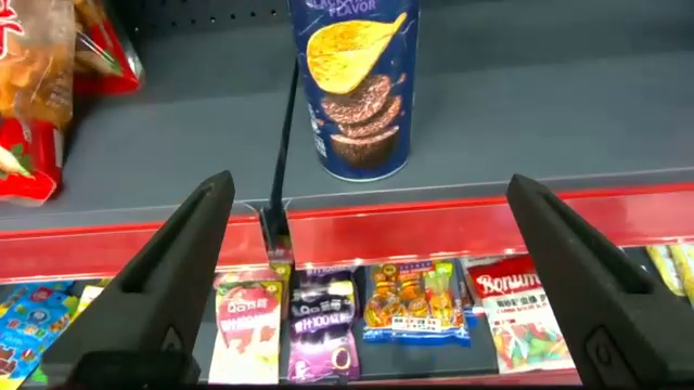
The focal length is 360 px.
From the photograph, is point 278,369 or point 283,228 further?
point 278,369

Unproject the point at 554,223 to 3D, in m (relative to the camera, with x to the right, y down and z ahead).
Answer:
(0.060, 0.006, 0.102)

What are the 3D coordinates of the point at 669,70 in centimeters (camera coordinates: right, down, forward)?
(26.2, -10.8, 28.6)

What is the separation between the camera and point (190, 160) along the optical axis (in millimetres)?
267

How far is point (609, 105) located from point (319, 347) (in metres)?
0.482

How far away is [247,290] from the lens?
0.605 meters

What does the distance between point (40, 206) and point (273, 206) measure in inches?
6.93

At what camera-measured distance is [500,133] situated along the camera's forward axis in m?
0.251

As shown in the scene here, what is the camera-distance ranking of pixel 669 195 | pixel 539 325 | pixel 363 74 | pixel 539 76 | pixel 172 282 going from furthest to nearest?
pixel 539 325, pixel 539 76, pixel 669 195, pixel 363 74, pixel 172 282

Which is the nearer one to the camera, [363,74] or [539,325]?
[363,74]

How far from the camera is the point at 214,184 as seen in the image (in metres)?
0.114

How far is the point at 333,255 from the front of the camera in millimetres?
230

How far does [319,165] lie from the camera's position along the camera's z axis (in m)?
0.247

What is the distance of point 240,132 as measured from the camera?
0.935 feet

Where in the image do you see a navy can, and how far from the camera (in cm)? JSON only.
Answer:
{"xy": [358, 87], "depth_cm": 18.2}

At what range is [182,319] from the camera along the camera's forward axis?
0.086 meters

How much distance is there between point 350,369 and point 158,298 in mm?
517

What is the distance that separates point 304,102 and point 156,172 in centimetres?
13.0
